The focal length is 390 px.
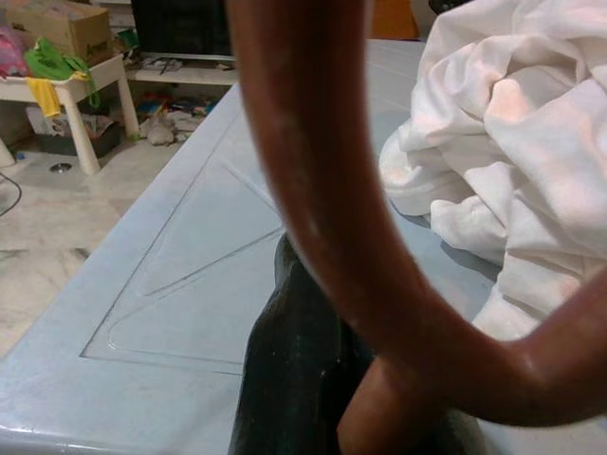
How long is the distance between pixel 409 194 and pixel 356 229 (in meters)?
0.160

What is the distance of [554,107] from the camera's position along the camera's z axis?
4.85 inches

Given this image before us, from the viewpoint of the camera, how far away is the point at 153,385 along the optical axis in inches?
4.84

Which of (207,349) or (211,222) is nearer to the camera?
(207,349)

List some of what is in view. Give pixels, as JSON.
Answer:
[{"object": "hanger bar", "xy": [313, 190]}]

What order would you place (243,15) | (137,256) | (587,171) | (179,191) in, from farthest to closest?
(179,191) > (137,256) > (587,171) > (243,15)

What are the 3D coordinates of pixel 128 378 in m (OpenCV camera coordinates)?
(-0.058, 0.049, 0.124)

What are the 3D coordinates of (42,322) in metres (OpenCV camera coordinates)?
(-0.095, 0.035, 0.138)

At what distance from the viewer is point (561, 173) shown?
0.120 m

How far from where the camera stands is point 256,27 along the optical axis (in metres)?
0.050

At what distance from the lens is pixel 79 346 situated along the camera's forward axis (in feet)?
0.434

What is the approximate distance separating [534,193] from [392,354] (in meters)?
0.108

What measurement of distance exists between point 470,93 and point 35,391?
185mm

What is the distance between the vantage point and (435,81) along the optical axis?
180mm

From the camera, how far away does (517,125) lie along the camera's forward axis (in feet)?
0.443

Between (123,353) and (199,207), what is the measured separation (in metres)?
0.091

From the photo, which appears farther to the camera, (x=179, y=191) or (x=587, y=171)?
(x=179, y=191)

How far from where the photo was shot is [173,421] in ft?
0.375
